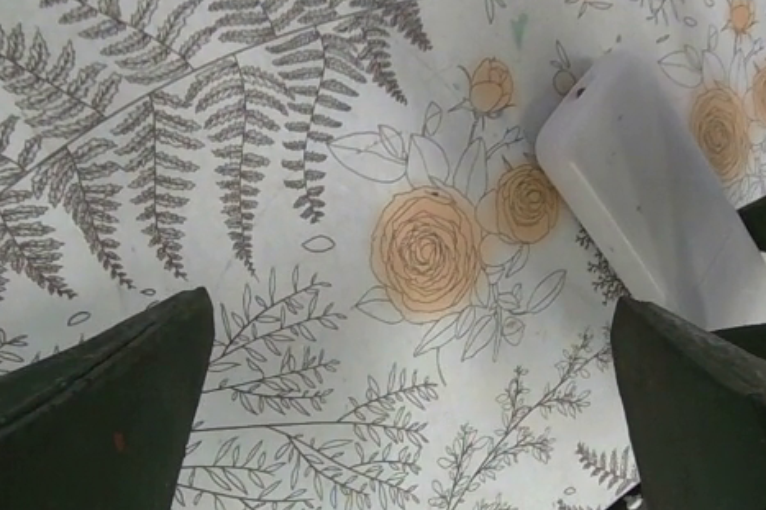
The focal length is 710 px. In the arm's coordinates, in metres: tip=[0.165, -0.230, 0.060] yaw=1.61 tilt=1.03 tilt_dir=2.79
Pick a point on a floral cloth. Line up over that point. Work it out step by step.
Floral cloth: pixel (141, 64)
Where the gripper would land: (312, 303)
Gap right in the picture ≈ -0.046 m
Gap up in the picture ≈ 0.059 m
Picture right, in the arm's axes = (cos(yaw), sin(yaw)) = (cos(1.61), sin(1.61)) = (-0.039, 0.999)
Picture up, in the arm's axes = (-sin(yaw), cos(yaw)) = (-0.999, -0.039)
Move = gap right * picture right + gap up * picture up = -0.046 * (-0.039, 0.999) + 0.059 * (-0.999, -0.039) = (-0.057, -0.048) m
Goal = tip + move = (0.165, -0.230) + (-0.057, -0.048) = (0.108, -0.278) m
Length of the move = sqrt((-0.057)^2 + (-0.048)^2) = 0.075 m
Lined up before the move (within 0.02 m)? 0.075 >= 0.02, so no
